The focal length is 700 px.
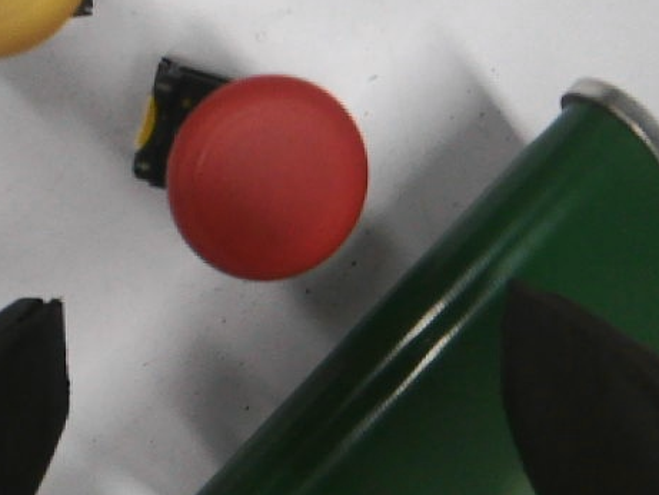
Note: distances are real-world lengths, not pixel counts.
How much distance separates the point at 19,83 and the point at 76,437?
0.340 ft

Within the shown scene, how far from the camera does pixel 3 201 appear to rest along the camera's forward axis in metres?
0.18

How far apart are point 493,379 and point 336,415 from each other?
3.7 centimetres

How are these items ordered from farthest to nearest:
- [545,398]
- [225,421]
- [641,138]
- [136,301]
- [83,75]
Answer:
[225,421]
[136,301]
[83,75]
[641,138]
[545,398]

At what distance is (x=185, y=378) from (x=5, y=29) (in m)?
0.13

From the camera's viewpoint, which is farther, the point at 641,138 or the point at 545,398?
the point at 641,138

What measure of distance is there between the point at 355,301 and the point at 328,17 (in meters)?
0.09

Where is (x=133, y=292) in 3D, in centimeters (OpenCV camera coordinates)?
(-5.7, 1.3, 20.2)

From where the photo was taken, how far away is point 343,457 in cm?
15.8

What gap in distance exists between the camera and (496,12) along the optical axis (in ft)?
0.70

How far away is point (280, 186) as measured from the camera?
0.13 meters

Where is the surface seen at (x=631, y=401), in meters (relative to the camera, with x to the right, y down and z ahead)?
(0.035, 0.017, 0.086)

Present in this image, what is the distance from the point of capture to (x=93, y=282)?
0.20 m

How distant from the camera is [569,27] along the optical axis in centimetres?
22.4

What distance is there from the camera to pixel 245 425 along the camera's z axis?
22.7 cm

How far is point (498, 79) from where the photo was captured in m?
0.22

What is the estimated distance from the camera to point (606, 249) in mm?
164

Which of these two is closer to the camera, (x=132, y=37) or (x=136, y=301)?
(x=132, y=37)

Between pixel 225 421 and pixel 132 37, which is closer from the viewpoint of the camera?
pixel 132 37

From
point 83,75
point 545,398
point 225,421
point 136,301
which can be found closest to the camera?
point 545,398

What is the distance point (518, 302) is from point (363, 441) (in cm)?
5.9

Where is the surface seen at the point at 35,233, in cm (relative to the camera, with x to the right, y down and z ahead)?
(-8.0, -0.4, 18.8)
